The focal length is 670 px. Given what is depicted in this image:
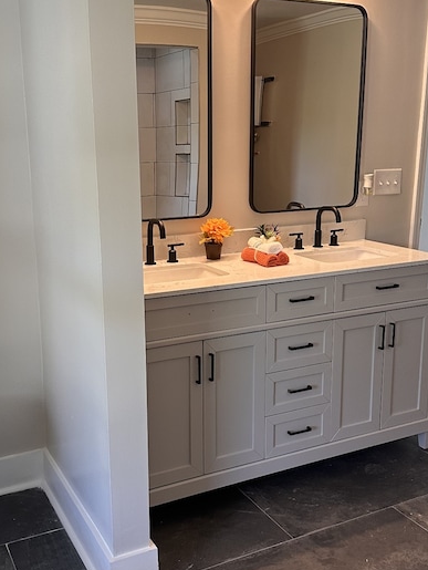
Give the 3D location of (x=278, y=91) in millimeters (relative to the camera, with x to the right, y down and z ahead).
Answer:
(281, -851, 2930)

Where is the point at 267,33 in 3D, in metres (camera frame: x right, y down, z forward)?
(0.23, -1.07, 2.85)

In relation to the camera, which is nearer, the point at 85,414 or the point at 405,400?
the point at 85,414

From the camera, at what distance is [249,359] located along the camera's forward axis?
8.09 ft

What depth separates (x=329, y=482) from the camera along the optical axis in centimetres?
273

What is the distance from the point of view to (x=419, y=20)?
3.24 meters

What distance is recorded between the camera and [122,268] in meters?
1.84

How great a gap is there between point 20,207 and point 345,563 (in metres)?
1.70

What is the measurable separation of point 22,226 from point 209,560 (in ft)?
4.48

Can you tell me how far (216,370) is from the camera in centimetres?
240

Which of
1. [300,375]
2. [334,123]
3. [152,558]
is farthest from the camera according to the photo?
[334,123]

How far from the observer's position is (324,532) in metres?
2.38

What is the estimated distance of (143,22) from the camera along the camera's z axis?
257cm

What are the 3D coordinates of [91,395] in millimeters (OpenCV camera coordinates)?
(-378, 340, 2043)

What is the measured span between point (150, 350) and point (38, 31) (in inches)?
43.2

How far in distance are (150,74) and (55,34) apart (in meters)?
0.68

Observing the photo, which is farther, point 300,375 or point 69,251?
point 300,375

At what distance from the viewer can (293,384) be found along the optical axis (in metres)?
2.59

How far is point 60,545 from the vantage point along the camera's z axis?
2304mm

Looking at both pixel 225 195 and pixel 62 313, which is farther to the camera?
pixel 225 195

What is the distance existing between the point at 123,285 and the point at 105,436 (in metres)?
0.46

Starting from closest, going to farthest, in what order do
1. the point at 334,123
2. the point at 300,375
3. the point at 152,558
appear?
the point at 152,558 → the point at 300,375 → the point at 334,123

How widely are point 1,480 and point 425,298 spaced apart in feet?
6.22
